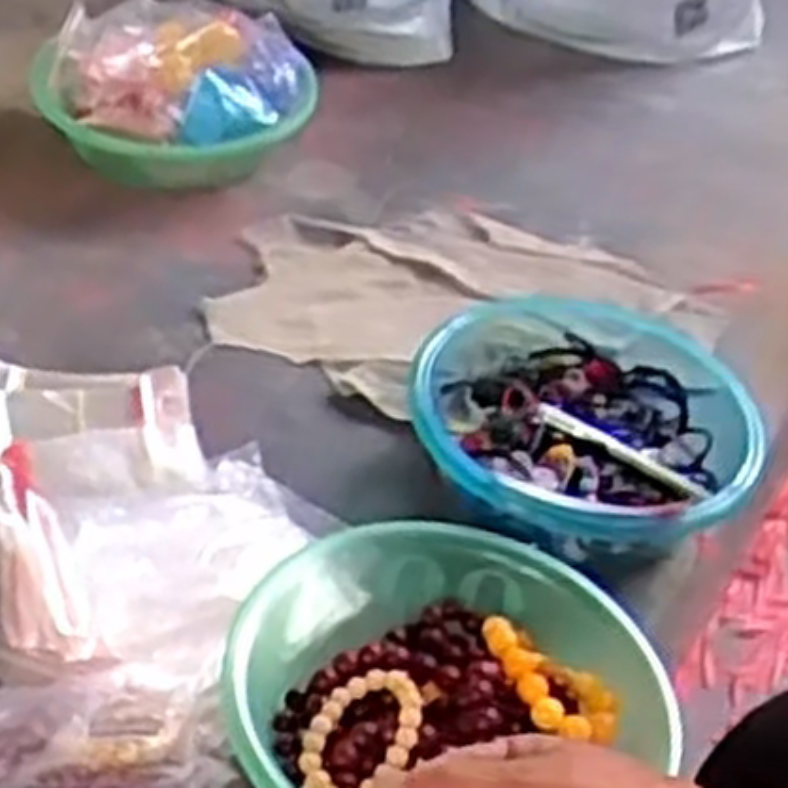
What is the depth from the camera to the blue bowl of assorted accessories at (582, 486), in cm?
100.1
